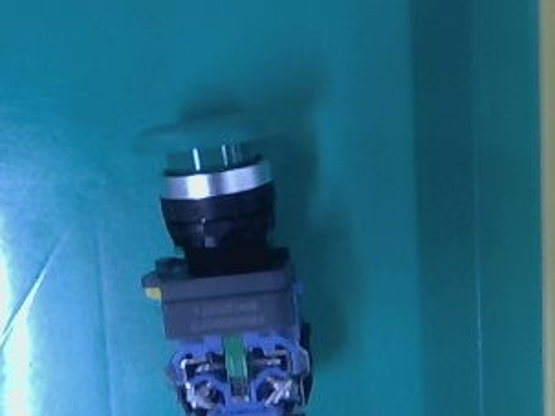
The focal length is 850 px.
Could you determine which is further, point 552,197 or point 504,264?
point 504,264

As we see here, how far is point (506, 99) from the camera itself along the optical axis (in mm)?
248

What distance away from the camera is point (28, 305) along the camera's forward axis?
0.270 m

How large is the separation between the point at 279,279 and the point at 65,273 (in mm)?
84

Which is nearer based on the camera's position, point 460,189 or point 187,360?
point 187,360

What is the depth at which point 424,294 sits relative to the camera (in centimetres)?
26.2

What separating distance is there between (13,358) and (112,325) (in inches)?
1.37

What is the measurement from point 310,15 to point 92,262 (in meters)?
0.102

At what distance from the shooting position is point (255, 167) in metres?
0.224

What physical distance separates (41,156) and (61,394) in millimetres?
78

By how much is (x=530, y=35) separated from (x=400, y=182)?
55 millimetres

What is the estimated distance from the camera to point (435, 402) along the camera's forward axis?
0.267 meters

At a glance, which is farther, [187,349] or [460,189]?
[460,189]

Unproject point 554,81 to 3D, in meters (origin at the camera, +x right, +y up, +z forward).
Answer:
(0.071, 0.033, 0.224)

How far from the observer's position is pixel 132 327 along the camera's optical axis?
270 mm

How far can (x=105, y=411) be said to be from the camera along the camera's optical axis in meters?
0.275

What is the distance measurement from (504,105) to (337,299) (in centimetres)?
7.6

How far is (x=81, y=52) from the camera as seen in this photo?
0.841ft

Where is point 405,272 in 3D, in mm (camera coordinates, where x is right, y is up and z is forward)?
(39, -20, 262)

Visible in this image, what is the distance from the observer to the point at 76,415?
0.903 feet

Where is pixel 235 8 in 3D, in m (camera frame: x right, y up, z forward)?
(-0.013, 0.059, 0.252)
